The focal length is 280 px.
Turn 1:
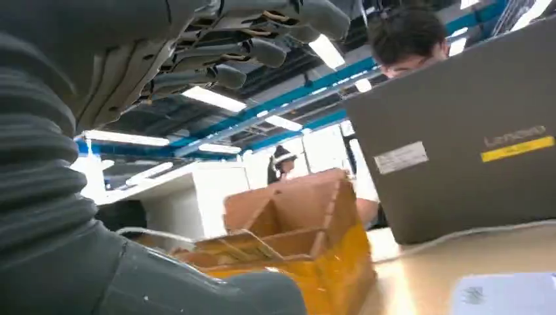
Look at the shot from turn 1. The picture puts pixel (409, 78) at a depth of 0.355 meters.
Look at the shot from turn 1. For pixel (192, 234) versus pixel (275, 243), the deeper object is pixel (192, 234).
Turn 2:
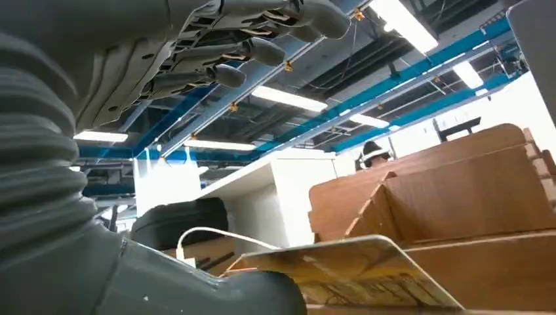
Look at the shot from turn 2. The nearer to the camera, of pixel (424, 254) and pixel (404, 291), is pixel (404, 291).
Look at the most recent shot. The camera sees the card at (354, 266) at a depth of 0.077 meters.
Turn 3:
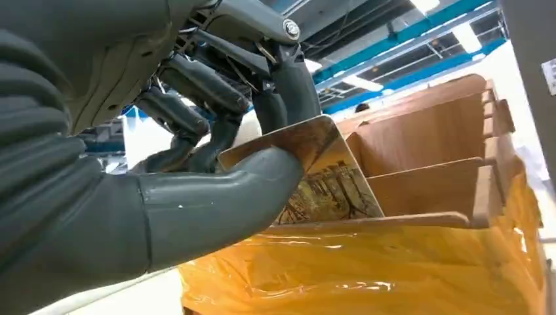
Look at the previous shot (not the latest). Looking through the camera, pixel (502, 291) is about 0.099 meters away.
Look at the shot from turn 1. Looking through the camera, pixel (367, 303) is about 0.263 meters away.
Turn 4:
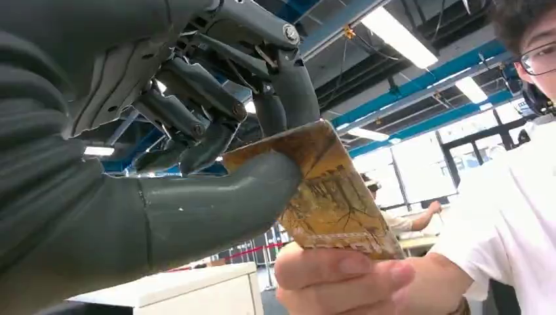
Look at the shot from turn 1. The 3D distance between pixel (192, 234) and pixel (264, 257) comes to 0.578 meters.
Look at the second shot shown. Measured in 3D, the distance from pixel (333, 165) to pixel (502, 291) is 0.590 meters.
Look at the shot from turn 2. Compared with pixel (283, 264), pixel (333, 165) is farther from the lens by 0.595 meters.
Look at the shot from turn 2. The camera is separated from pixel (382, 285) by 0.083 meters.
